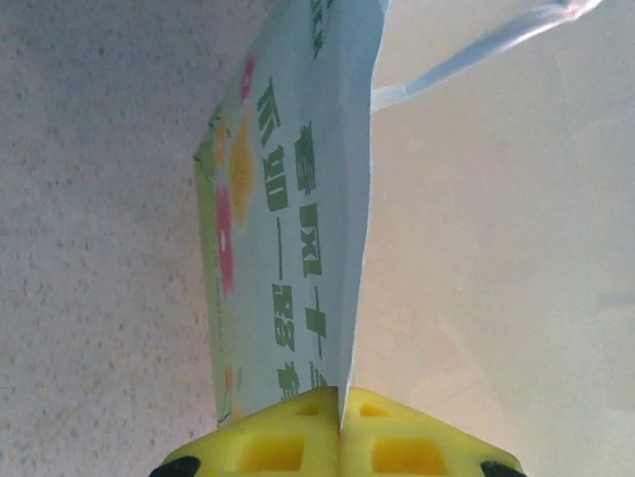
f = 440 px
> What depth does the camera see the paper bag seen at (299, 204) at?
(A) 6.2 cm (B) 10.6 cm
B
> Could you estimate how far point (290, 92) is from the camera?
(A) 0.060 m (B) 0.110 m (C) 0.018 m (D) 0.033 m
B
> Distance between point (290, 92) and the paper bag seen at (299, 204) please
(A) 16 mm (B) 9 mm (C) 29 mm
C
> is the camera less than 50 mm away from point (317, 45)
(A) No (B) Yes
A
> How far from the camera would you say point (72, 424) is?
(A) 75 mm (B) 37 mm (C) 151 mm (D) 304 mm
D
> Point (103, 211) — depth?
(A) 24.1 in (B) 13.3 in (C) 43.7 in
B
